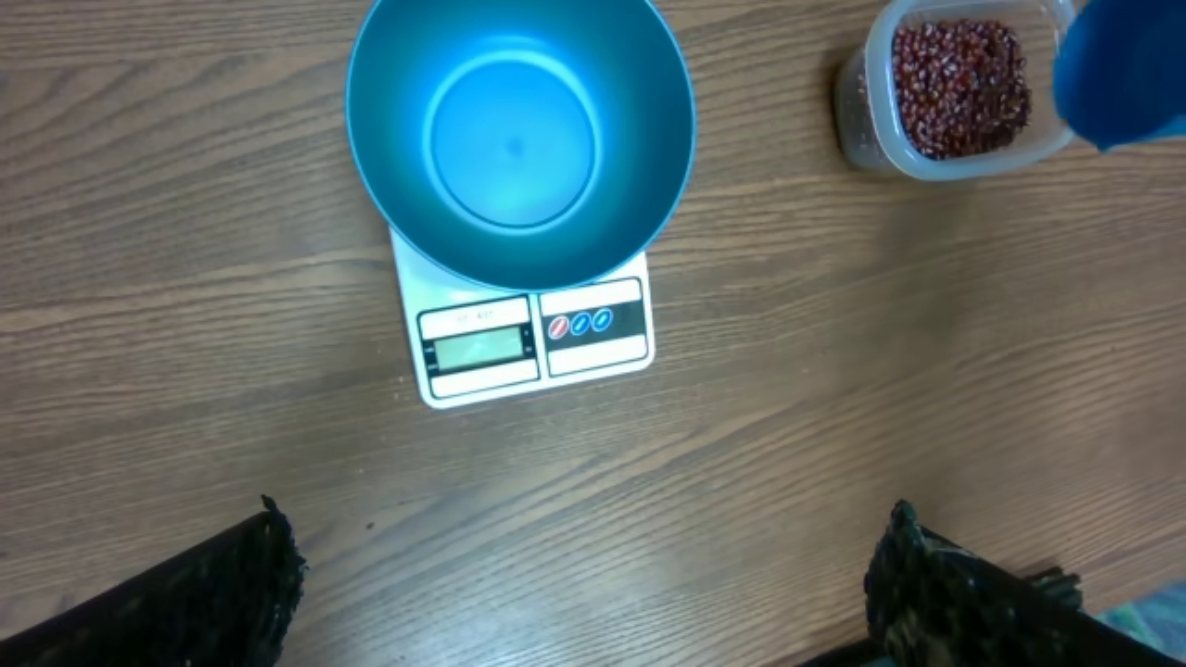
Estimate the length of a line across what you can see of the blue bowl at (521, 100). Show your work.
Real span ~ 16.3 cm
Opposite edges: (353, 145), (693, 145)
Span in the image = 693 - 353 = 340 px
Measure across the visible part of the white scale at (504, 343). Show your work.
Real span ~ 15.0 cm
Opposite edges: (408, 323), (647, 281)
Span in the image = sqrt((647 - 408)**2 + (323 - 281)**2) = 243 px
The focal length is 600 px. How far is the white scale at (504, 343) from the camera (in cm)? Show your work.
Distance = focal length * real span / span in the image = 600 * 15.0 / 243 = 37.0 cm
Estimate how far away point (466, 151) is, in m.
0.34
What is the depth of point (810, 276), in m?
0.44
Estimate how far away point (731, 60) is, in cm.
41.5
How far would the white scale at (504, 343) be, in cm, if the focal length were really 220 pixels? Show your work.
Distance = focal length * real span / span in the image = 220 * 15.0 / 243 = 13.6 cm
